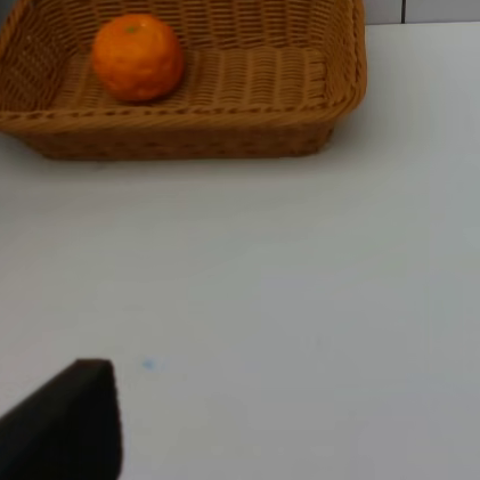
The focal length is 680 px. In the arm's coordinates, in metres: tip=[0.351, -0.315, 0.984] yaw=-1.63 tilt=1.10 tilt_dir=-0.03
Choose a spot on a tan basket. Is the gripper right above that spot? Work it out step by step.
Tan basket: at (310, 133)
Where the gripper would land: below the picture
Offset right in the picture ≈ -0.032 m
Offset up in the picture ≈ 0.327 m
Picture right, in the arm's axes = (cos(yaw), sin(yaw)) = (cos(-1.63), sin(-1.63)) = (-0.059, -0.998)
Picture up, in the arm's axes = (-sin(yaw), cos(yaw)) = (0.998, -0.059)
Move = offset right × picture right + offset up × picture up = -0.032 × (-0.059, -0.998) + 0.327 × (0.998, -0.059) = (0.328, 0.013) m
New position = tip + move = (0.351, -0.315) + (0.328, 0.013) = (0.679, -0.302) m
Distance to move = √(0.328² + 0.013²) = 0.328 m
Lined up (within 0.02 m)? 0.328 ≥ 0.02, so no
